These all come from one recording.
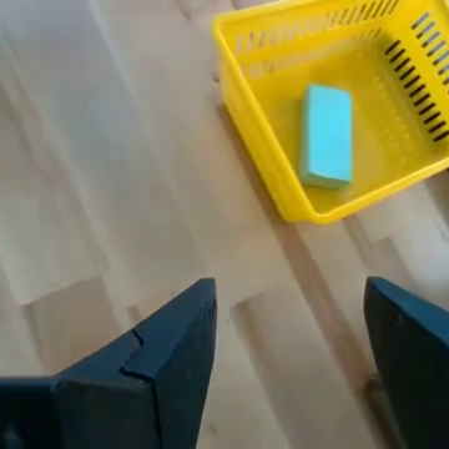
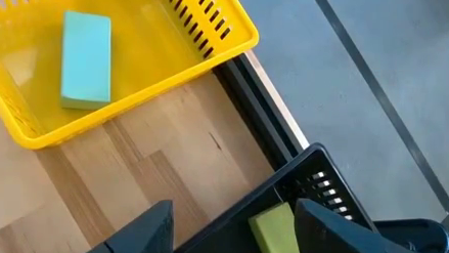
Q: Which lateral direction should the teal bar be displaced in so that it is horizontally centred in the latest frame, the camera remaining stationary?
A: right
